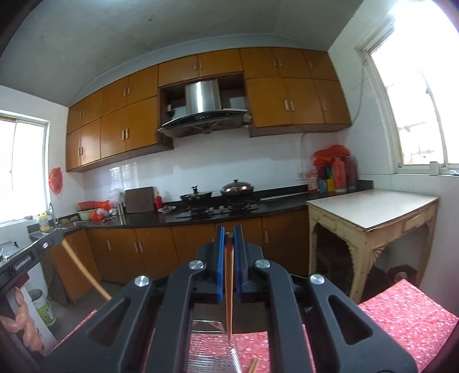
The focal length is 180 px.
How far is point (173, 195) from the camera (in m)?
1.929
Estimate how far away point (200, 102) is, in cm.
154.3
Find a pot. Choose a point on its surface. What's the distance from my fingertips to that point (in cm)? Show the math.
Where the fingertips would meet: pixel (230, 235), depth ~ 12.9 cm
Pot: pixel (236, 188), depth ~ 153.8 cm
Ahead = object depth - fingertip depth = 153.8 - 12.9 = 140.9 cm
Right of the fingertips ~ 6.7 cm
Down from the fingertips ~ -2.7 cm
Distance = sqrt(ahead**2 + right**2 + down**2) = sqrt(140.9**2 + 6.7**2 + (-2.7)**2) = 141.1 cm
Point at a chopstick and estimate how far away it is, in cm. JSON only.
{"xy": [228, 237], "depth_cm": 12.1}
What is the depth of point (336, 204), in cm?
101.6
